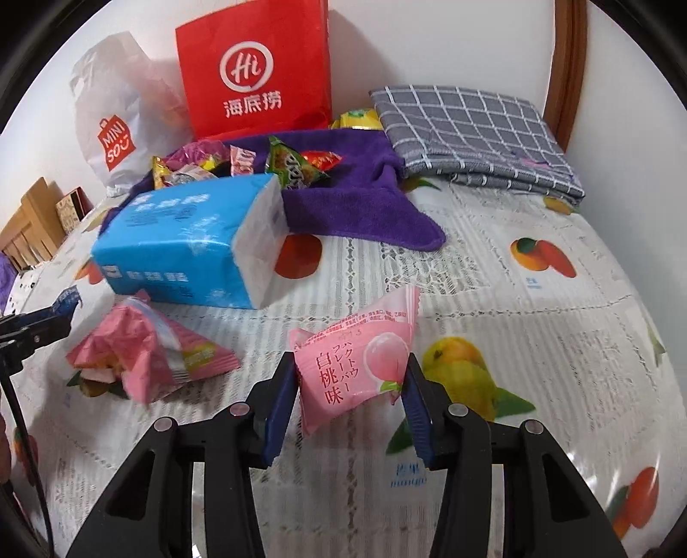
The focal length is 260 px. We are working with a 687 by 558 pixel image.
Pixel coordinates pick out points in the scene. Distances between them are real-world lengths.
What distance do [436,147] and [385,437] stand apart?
307 millimetres

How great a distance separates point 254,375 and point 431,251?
0.503ft

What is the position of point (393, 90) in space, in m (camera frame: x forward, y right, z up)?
(0.338, 0.073, 0.333)

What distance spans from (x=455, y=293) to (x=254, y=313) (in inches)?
5.30

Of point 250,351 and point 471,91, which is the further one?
point 471,91

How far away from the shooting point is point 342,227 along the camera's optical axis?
0.208 m

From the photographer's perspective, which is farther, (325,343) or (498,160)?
(498,160)

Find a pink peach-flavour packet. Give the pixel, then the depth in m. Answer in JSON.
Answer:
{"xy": [352, 369], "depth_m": 0.093}

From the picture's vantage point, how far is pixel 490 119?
327 millimetres

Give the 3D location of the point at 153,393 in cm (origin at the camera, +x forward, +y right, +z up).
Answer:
(9.7, -9.6, -5.0)

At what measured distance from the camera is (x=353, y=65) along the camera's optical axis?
336 mm

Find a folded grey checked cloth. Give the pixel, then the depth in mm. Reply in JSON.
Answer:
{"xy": [472, 133], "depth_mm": 315}

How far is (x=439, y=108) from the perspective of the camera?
330 millimetres

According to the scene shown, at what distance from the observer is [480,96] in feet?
1.077

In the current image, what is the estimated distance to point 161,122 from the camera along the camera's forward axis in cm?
28.5

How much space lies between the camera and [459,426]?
0.065 m

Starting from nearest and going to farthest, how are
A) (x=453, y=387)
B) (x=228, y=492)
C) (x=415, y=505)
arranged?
(x=228, y=492), (x=415, y=505), (x=453, y=387)

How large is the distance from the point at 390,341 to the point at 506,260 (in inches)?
6.15

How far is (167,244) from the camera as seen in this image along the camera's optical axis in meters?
0.129
